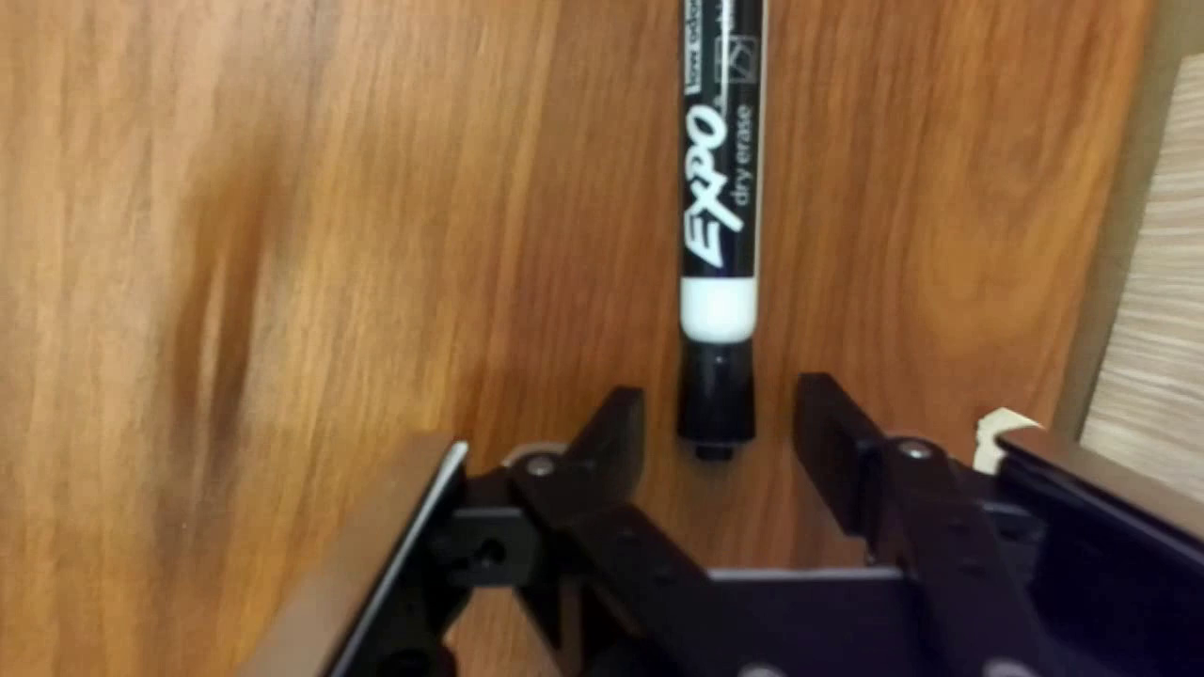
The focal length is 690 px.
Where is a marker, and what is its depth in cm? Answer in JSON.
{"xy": [722, 179], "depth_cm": 14.4}
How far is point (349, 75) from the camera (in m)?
0.138
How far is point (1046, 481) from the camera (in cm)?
11.5
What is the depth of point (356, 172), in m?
0.141
